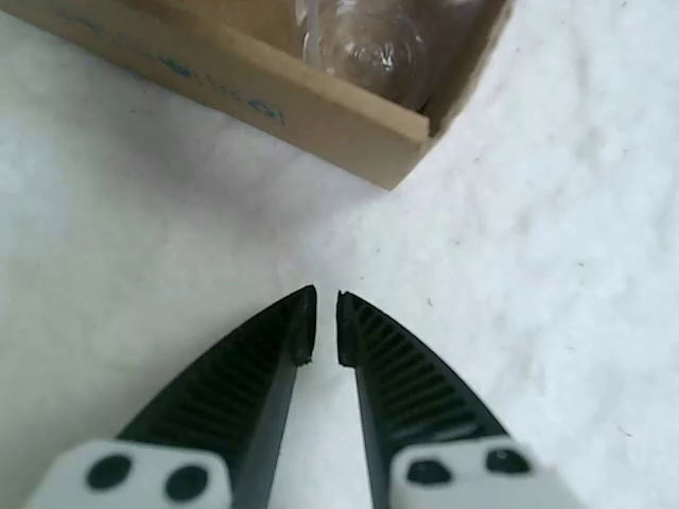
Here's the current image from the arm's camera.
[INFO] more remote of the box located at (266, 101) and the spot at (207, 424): the box located at (266, 101)
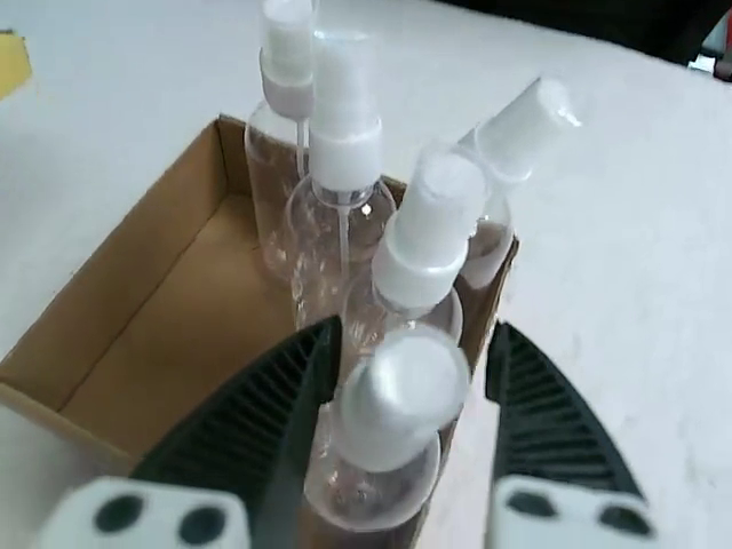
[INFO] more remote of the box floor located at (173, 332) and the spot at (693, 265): the spot at (693, 265)
